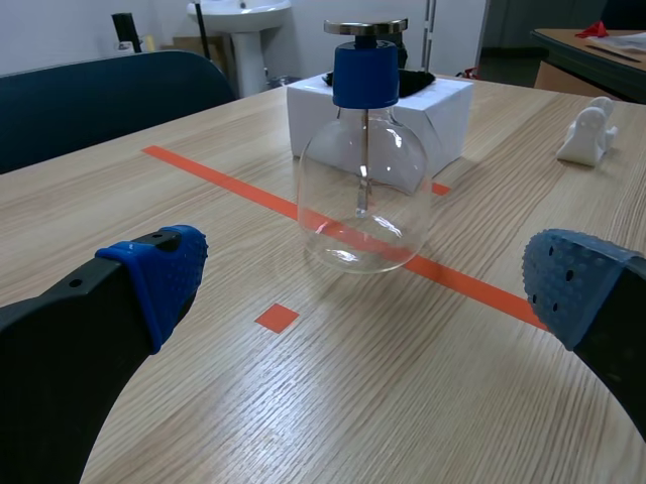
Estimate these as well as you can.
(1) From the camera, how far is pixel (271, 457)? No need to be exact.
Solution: Approximately 0.18 metres.
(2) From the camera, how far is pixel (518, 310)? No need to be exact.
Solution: Approximately 0.25 metres.
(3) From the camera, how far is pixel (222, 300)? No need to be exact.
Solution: Approximately 0.26 metres.
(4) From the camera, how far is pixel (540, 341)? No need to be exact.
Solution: Approximately 0.23 metres.
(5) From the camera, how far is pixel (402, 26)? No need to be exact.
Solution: Approximately 0.21 metres.
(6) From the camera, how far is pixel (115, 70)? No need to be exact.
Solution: Approximately 0.56 metres.
